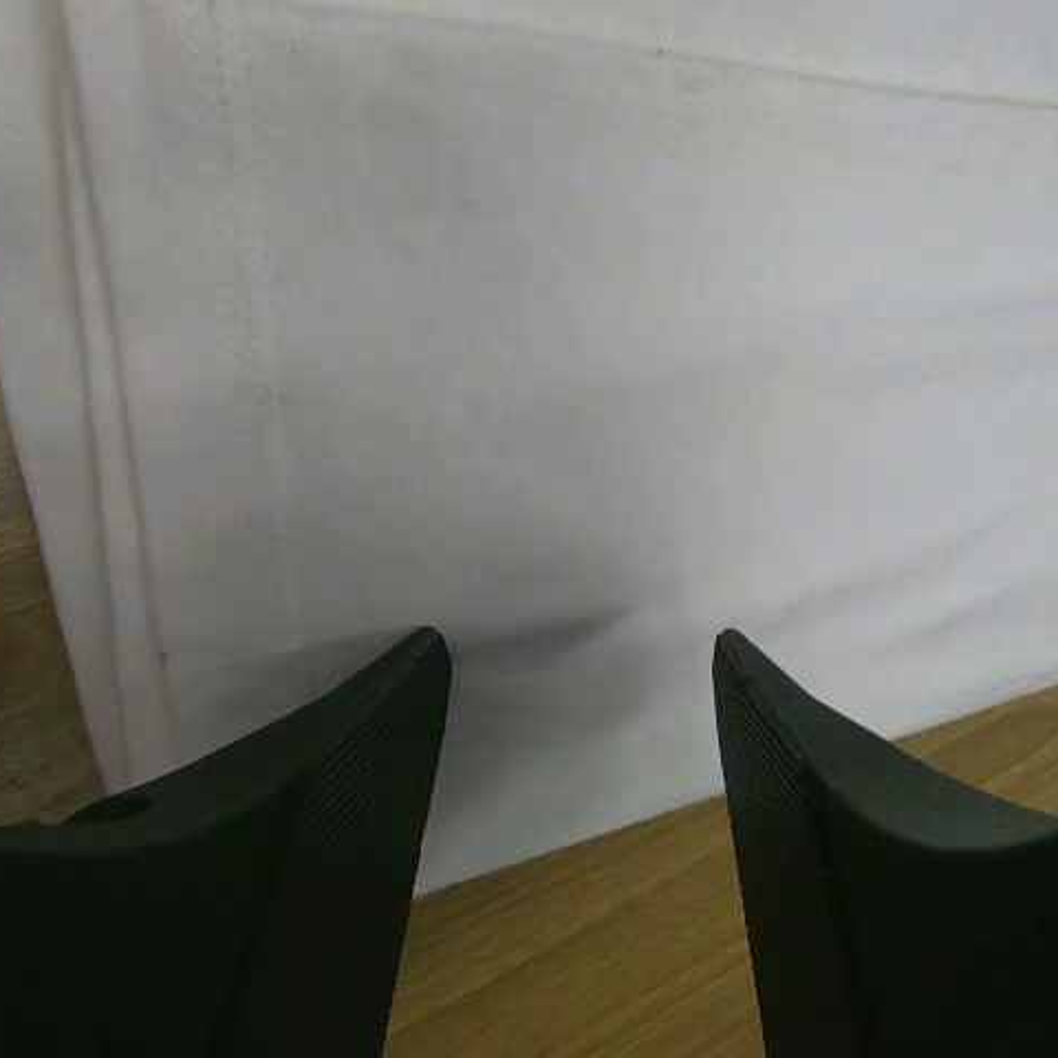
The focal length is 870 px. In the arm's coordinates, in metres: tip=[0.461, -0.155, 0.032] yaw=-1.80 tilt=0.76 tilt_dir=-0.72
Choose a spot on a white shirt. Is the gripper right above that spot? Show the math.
White shirt: pixel (671, 331)
Where the gripper would land: (548, 628)
Error right in the picture ≈ 0.023 m
Error up in the picture ≈ 0.054 m
Picture right, in the arm's axes = (cos(yaw), sin(yaw)) = (cos(-1.80), sin(-1.80)) = (-0.227, -0.974)
Picture up, in the arm's axes = (-sin(yaw), cos(yaw)) = (0.974, -0.227)
Move = error right * picture right + error up * picture up = 0.023 * (-0.227, -0.974) + 0.054 * (0.974, -0.227) = (0.047, -0.035) m
Target = tip + move = (0.461, -0.155) + (0.047, -0.035) = (0.508, -0.190) m
Distance to move = sqrt(0.047^2 + (-0.035)^2) = 0.059 m
Lined up (within 0.02 m)? 0.059 >= 0.02, so no
